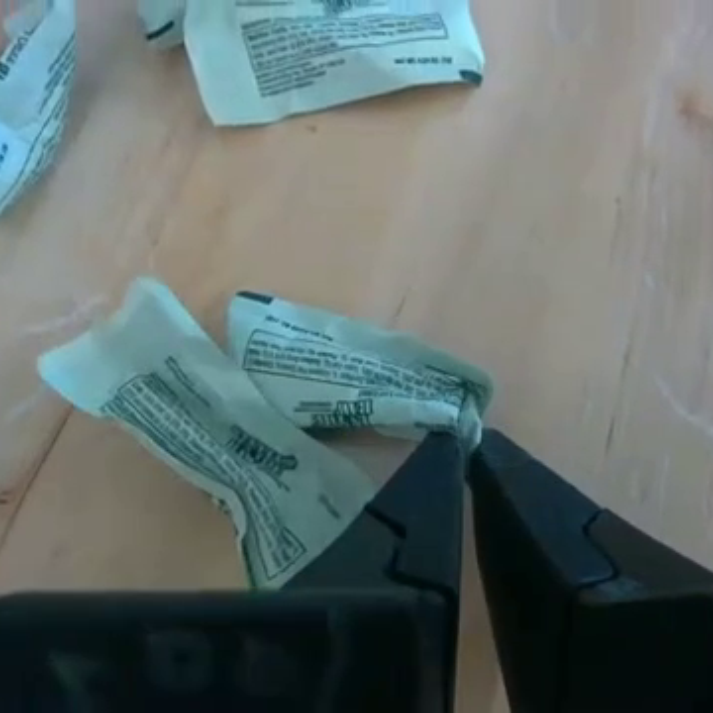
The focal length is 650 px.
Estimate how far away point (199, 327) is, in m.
0.118
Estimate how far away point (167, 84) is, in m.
0.139
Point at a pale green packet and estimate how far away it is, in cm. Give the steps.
Position in the image: (349, 375)
Endpoints: (231, 346), (479, 414)
Apparent size = √((479 - 231)² + (414 - 346)²) = 257 px
Actual size ≈ 4.6 cm
Depth = focal length × actual size / apparent size = 650 × 4.6 / 257 = 11.6 cm
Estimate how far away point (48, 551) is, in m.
0.110
